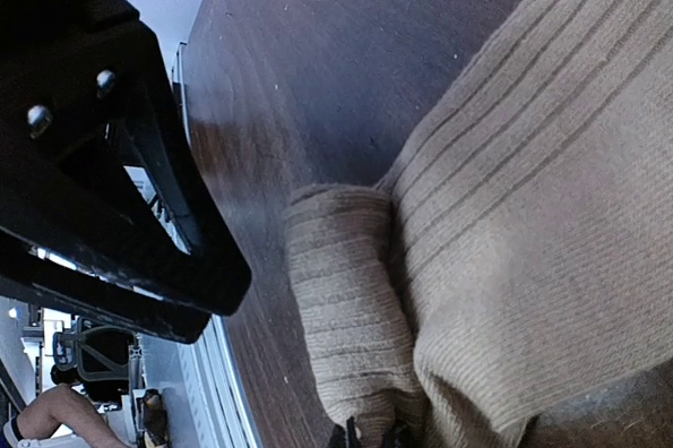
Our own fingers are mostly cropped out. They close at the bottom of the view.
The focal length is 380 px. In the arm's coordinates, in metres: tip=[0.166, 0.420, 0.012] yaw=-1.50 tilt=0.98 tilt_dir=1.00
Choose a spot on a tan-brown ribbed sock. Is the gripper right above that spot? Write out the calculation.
Tan-brown ribbed sock: at (554, 259)
Where the gripper would land: (402, 426)
Offset right in the picture ~ 0.048 m
Offset up in the picture ~ 0.045 m
Picture right, in the arm's axes = (cos(yaw), sin(yaw)) = (cos(-1.50), sin(-1.50)) = (0.071, -0.997)
Picture up, in the arm's axes = (-sin(yaw), cos(yaw)) = (0.997, 0.071)
Move = offset right * picture right + offset up * picture up = 0.048 * (0.071, -0.997) + 0.045 * (0.997, 0.071) = (0.048, -0.045) m
Target = tip + move = (0.166, 0.420) + (0.048, -0.045) = (0.214, 0.375) m
Distance to move = sqrt(0.048**2 + (-0.045)**2) = 0.066 m
Lined up (within 0.02 m)? 0.066 >= 0.02, so no
